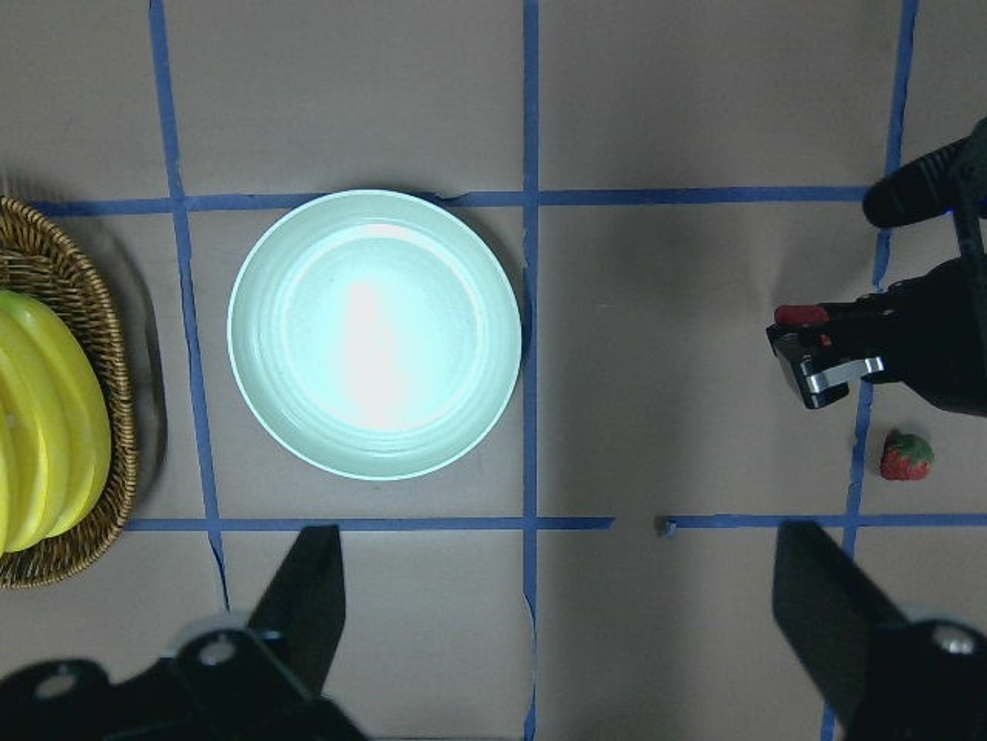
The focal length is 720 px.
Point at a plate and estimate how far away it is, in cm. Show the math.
Pixel: (375, 323)
Edge pixels: (227, 334), (520, 334)
Size in the image = 520 − 227 = 293 px
Real size ≈ 19.5 cm
Distance = focal length × real size ÷ size in the image = 720 × 19.5 ÷ 293 = 47.9 cm
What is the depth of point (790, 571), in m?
0.137
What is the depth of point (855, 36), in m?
0.453
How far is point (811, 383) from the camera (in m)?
0.368
